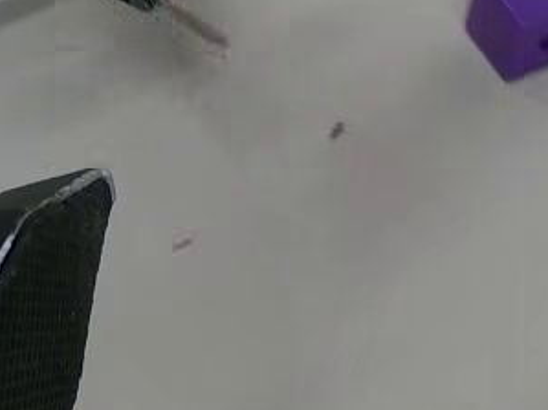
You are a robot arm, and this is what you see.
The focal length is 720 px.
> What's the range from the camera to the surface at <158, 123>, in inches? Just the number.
9.5
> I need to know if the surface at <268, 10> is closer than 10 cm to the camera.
nope
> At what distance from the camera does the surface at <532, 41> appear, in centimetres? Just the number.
22.4
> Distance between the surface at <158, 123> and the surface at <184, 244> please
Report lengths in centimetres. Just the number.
4.8
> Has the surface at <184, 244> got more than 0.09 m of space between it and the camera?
yep
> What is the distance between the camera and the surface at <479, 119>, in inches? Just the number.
9.2
